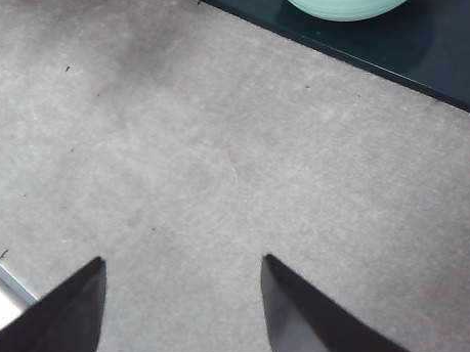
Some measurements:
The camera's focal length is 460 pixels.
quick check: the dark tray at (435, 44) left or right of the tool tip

right

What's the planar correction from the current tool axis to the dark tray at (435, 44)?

right by 163mm / up by 34mm

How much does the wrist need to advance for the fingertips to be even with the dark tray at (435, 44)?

about 200mm

